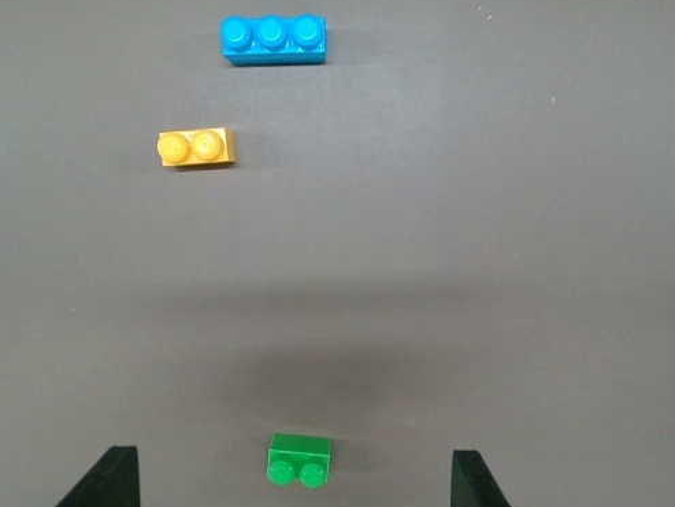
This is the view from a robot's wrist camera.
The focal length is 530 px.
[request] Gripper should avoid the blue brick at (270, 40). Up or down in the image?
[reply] Down.
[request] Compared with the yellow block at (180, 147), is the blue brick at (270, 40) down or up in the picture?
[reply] Up.
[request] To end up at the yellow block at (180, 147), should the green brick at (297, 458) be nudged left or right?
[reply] Left.
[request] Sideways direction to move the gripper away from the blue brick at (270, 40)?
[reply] Right.
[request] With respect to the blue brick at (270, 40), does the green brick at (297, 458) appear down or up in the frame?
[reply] Down.
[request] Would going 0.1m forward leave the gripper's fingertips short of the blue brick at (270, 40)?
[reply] Yes.
